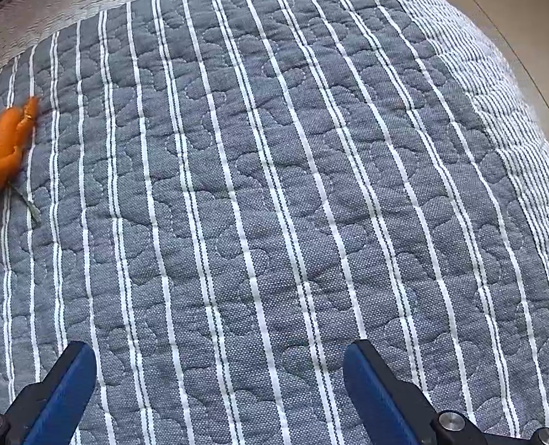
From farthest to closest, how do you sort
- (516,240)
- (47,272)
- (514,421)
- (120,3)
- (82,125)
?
(120,3)
(82,125)
(47,272)
(516,240)
(514,421)

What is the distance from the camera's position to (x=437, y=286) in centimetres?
16.4

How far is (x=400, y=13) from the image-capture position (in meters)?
0.220

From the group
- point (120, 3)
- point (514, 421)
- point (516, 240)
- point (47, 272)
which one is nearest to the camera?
point (514, 421)

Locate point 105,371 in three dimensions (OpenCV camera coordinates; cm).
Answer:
(-8.2, 7.4, 16.4)

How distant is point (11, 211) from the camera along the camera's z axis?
205 millimetres

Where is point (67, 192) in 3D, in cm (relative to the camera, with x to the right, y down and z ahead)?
(-12.4, -2.0, 20.3)

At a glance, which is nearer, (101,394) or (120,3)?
(101,394)

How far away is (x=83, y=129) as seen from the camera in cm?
21.6

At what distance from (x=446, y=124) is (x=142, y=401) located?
214mm

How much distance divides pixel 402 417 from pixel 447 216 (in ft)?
0.397

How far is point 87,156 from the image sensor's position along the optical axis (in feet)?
0.686

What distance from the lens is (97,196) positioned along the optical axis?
200 millimetres

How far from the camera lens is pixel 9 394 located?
6.35 inches

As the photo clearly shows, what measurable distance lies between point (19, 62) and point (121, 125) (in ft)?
0.459

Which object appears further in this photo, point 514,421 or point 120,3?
point 120,3

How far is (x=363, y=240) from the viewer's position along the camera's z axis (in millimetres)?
176

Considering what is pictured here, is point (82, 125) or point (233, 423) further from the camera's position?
point (82, 125)

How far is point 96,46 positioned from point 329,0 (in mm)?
168

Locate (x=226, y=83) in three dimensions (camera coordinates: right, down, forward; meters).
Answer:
(-0.027, -0.083, 0.214)

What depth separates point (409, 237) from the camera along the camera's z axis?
0.566 feet

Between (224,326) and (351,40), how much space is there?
18.4 centimetres

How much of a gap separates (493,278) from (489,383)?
0.050 metres
